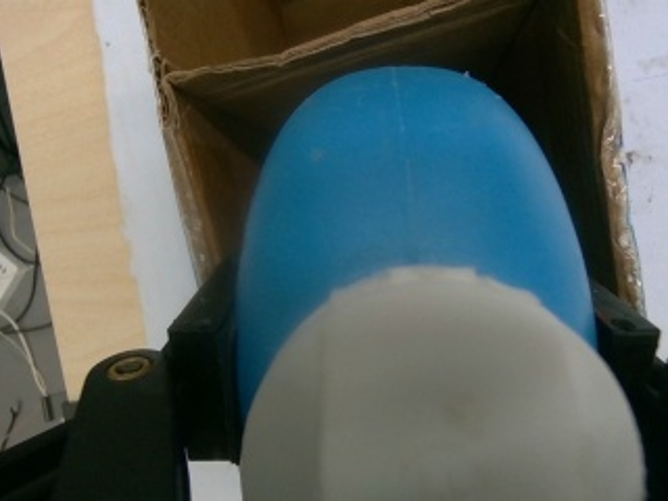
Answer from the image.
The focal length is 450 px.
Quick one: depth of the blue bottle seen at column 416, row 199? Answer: 7.9 cm
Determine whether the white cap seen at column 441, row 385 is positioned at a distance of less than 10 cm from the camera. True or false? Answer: true
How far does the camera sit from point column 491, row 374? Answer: 6.0 cm
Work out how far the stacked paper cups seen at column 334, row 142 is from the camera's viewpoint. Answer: not in frame
